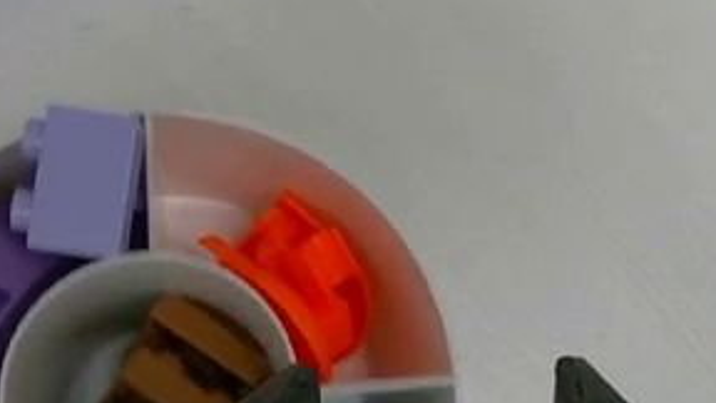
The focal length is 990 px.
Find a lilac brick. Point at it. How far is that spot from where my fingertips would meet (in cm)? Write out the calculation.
Where the fingertips would meet: pixel (437, 383), depth ≈ 14.9 cm
Lilac brick: pixel (78, 205), depth ≈ 21.1 cm
Ahead = object depth − fingertip depth = 21.1 − 14.9 = 6.2 cm
Right of the fingertips ≈ -8.0 cm
Down from the fingertips ≈ -3.0 cm
Total distance = √(ahead² + right² + down²) = √(6.2² + (-8.0)² + (-3.0)²) = 10.6 cm
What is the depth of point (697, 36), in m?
0.41
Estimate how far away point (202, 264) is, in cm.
22.0
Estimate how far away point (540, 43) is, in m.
0.39
